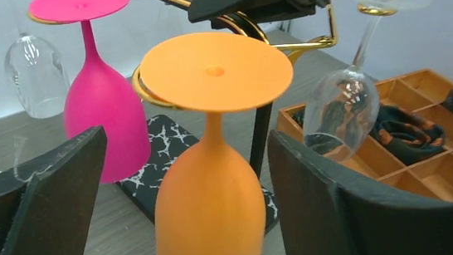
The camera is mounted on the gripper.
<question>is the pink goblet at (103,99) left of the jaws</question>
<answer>Yes.</answer>
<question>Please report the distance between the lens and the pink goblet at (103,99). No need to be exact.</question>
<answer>It's roughly 279mm from the lens.</answer>
